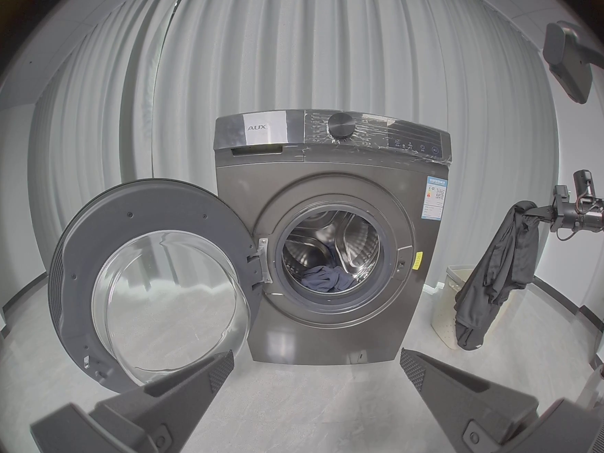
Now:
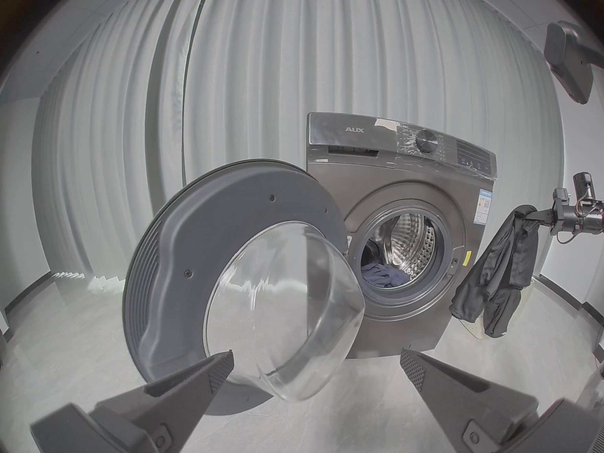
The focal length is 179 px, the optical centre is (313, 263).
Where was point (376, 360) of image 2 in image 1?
[325, 369]
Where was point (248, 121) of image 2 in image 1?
[208, 127]
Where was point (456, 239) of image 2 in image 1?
[400, 238]
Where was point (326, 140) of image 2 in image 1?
[228, 143]
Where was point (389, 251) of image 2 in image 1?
[343, 253]
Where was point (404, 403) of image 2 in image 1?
[346, 417]
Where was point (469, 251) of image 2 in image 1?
[420, 252]
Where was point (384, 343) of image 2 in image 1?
[329, 352]
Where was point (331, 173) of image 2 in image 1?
[236, 175]
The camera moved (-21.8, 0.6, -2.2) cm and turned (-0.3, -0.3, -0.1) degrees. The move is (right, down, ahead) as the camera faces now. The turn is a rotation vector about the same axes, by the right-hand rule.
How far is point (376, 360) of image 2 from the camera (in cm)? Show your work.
In image 1: (325, 369)
Lens distortion: too large to triangulate
Estimated depth ~ 68.6 cm
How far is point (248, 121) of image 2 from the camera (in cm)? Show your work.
In image 1: (208, 127)
Lens distortion: too large to triangulate
Estimated depth ~ 75.5 cm
